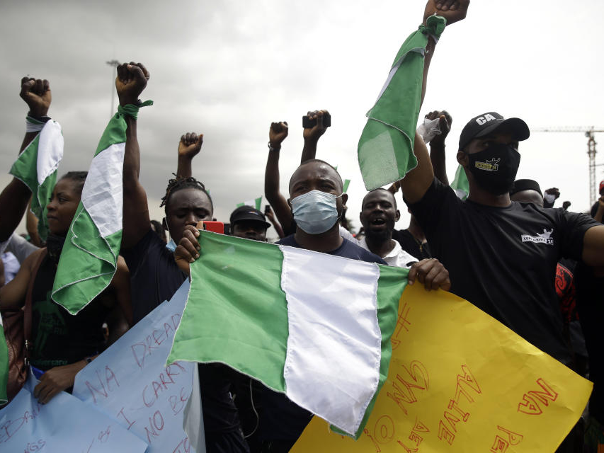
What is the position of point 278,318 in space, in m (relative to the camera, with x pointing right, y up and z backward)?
(-0.11, -0.44, -1.95)

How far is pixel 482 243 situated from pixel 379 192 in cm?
214

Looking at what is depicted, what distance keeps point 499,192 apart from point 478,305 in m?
0.70

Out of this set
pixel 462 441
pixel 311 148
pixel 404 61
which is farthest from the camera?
pixel 311 148

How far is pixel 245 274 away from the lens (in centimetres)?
210

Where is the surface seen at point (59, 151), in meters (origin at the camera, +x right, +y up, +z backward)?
(-1.79, 0.55, -3.09)

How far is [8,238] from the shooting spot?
3057 mm

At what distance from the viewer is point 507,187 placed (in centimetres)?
239

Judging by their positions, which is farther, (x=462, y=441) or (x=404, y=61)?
(x=404, y=61)

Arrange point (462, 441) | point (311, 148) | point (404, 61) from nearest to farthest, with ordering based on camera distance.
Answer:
point (462, 441)
point (404, 61)
point (311, 148)

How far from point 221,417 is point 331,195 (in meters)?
1.57

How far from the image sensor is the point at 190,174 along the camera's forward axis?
387 centimetres

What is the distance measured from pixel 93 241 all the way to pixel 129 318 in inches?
25.7

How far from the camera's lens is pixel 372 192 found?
4341 millimetres

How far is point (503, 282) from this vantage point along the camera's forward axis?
2130mm

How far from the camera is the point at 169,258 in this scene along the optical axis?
269 cm

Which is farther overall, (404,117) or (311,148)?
(311,148)

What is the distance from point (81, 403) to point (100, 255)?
2.71ft

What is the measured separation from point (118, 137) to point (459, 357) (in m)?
2.36

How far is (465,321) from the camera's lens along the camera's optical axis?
206 cm

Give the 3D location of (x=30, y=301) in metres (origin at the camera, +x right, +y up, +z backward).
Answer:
(-1.73, -0.48, -2.66)

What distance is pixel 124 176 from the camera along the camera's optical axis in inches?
109

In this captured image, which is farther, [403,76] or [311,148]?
[311,148]
